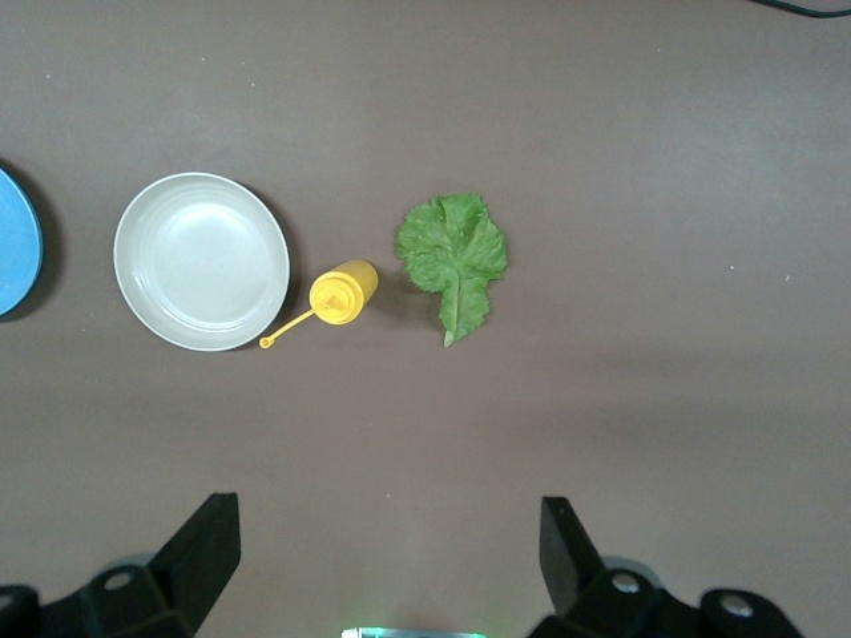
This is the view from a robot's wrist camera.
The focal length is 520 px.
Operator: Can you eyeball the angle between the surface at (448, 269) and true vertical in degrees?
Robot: 80
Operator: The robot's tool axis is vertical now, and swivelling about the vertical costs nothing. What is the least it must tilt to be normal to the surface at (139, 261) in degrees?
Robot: 24
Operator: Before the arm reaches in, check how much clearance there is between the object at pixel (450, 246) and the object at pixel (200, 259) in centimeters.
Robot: 12.0
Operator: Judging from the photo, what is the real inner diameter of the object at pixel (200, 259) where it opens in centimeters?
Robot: 18.4
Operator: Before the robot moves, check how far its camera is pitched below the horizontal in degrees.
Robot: 78
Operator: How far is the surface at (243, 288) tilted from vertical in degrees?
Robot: 86
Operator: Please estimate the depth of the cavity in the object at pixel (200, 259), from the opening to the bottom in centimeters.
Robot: 1.8
